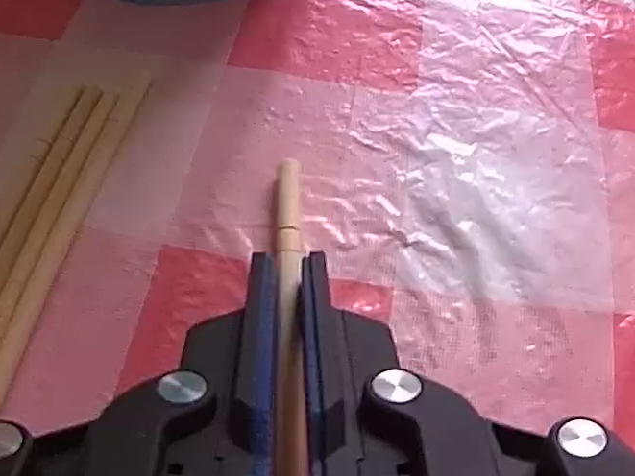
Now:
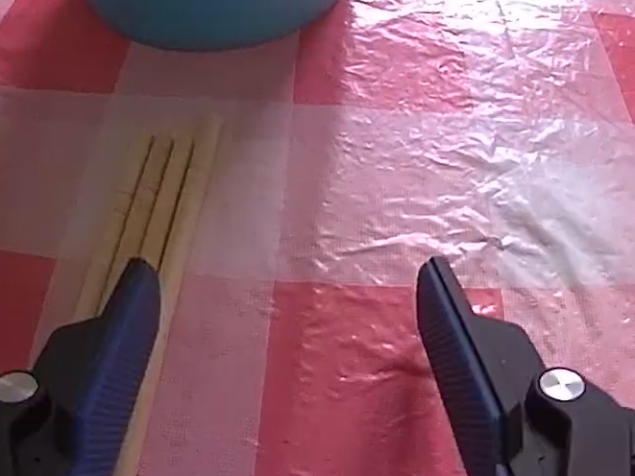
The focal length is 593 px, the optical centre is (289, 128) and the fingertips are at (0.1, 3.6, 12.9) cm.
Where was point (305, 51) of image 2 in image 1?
[253, 12]
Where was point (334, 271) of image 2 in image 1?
[222, 243]
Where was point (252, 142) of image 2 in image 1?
[175, 102]
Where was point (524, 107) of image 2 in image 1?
[475, 92]
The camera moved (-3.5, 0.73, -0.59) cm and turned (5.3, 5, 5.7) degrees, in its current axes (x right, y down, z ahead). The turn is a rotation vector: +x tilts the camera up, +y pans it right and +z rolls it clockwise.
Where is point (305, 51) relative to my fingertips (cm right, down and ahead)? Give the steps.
In image 1: (253, 12)
Lens distortion: small
With the camera's turn undone = (253, 12) rotated by (-5.3, -5, -5.7) degrees = (193, 74)
Parallax in x = 193 - 305 = -112 px
Pixels from centre = 193 - 289 = -96 px
Depth = (focal length * move right - pixels from centre * move ahead) / parallax = (593 * (-3.5) - (-96) * (-0.59)) / (-112) = (-2075.5 - 56.64) / (-112) = -2132.14 / (-112) = 19.0 cm
Right of the camera = (x - centre x) * depth / focal length = (305 - 289) * 19.0 / 593 = 0.5 cm
Down from the camera = (y - centre y) * depth / focal length = (51 - 128) * 19.0 / 593 = -2.5 cm
Offset = (right, down, depth) - fingertips = (0.5, -2.5, 19.0) - (0.1, 3.6, 12.9) = (0.4, -6.1, 6.1) cm
Between the fingers? no
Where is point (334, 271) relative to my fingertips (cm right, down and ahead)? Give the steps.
In image 1: (222, 243)
Lens distortion: small
With the camera's turn undone = (222, 243) rotated by (-5.3, -5, -5.7) degrees = (182, 312)
Parallax in x = 182 - 334 = -152 px
Pixels from centre = 182 - 289 = -107 px
Depth = (focal length * move right - pixels from centre * move ahead) / parallax = (593 * (-3.5) - (-107) * (-0.59)) / (-152) = (-2075.5 - 63.13) / (-152) = -2138.63 / (-152) = 14.1 cm
Right of the camera = (x - centre x) * depth / focal length = (334 - 289) * 14.1 / 593 = 1.1 cm
Down from the camera = (y - centre y) * depth / focal length = (271 - 128) * 14.1 / 593 = 3.4 cm
Offset = (right, down, depth) - fingertips = (1.1, 3.4, 14.1) - (0.1, 3.6, 12.9) = (1.0, -0.2, 1.2) cm
Between the fingers? maybe
